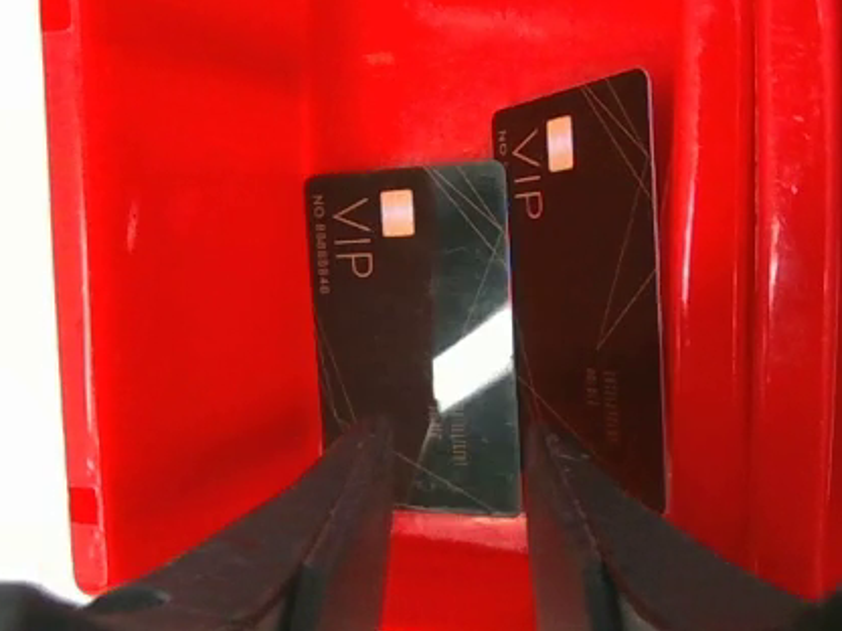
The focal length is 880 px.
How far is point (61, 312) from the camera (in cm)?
16.1
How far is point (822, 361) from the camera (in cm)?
11.9
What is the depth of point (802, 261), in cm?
11.8
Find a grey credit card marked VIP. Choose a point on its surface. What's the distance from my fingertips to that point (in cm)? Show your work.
Where the fingertips would meet: at (455, 442), depth ≈ 14.9 cm
Grey credit card marked VIP: at (405, 225), depth ≈ 21.7 cm
Ahead = object depth - fingertip depth = 21.7 - 14.9 = 6.8 cm
Right of the fingertips ≈ -1.4 cm
Down from the fingertips ≈ -4.5 cm
Distance = √(ahead² + right² + down²) = √(6.8² + (-1.4)² + (-4.5)²) = 8.3 cm
